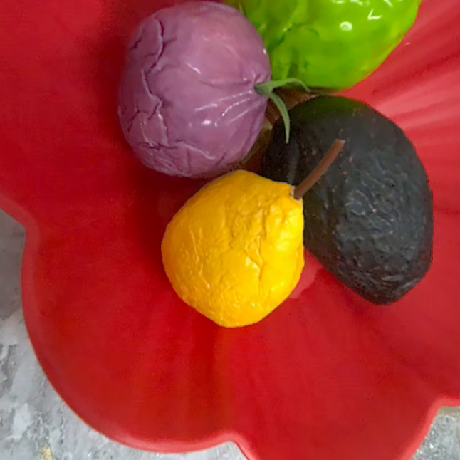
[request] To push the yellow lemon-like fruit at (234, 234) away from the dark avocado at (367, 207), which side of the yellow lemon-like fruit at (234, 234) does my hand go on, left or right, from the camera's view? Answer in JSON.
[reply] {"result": "right"}
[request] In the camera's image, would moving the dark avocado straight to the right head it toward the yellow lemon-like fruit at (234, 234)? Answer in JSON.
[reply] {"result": "no"}
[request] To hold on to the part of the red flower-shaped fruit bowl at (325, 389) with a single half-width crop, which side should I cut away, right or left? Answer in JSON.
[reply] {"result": "left"}
